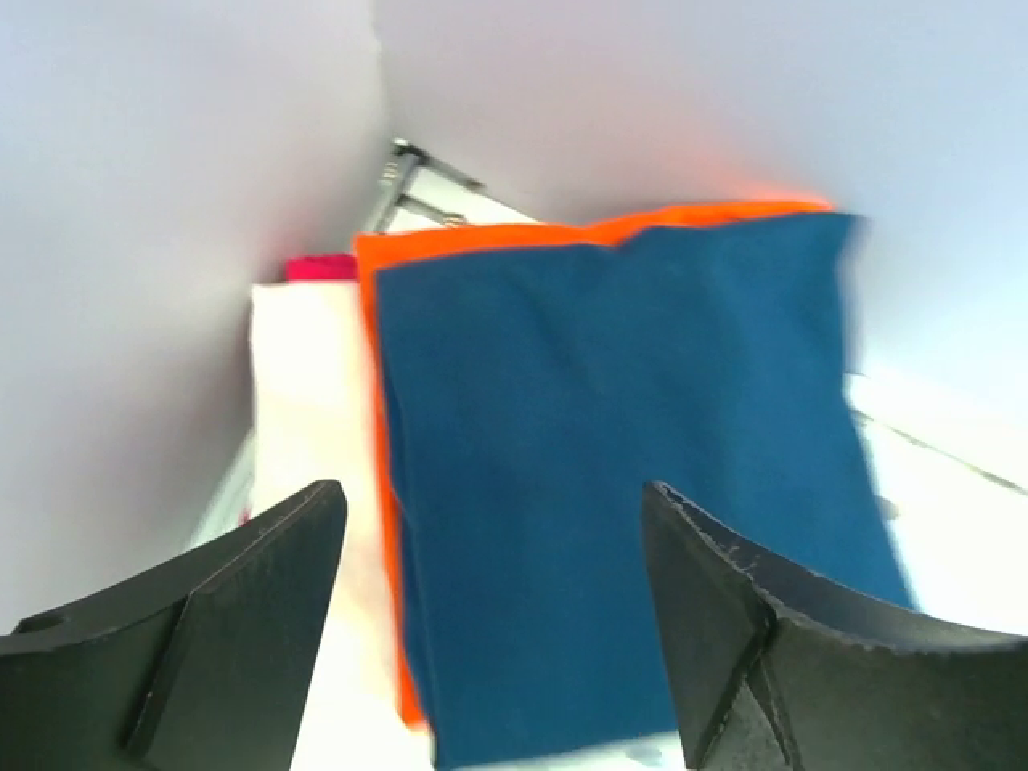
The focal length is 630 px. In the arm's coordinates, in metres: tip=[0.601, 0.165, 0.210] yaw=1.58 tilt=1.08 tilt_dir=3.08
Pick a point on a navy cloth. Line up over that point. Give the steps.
Navy cloth: pixel (558, 378)
Going straight down, the gripper lands at: (466, 512)
Gap right in the image ~ 0.039 m
Gap up in the image ~ 0.058 m
Image right, in the arm's axes = (cos(yaw), sin(yaw)) = (cos(1.58), sin(1.58)) = (-0.009, 1.000)
Image up, in the arm's axes = (-sin(yaw), cos(yaw)) = (-1.000, -0.009)
Move = gap right * image right + gap up * image up = 0.039 * (-0.009, 1.000) + 0.058 * (-1.000, -0.009) = (-0.058, 0.038) m
Target = tip + move = (0.601, 0.165) + (-0.058, 0.038) = (0.543, 0.203) m
Length of the move = sqrt((-0.058)**2 + 0.038**2) = 0.069 m
Lined up before moving (within 0.02 m)? 0.069 >= 0.02, so no
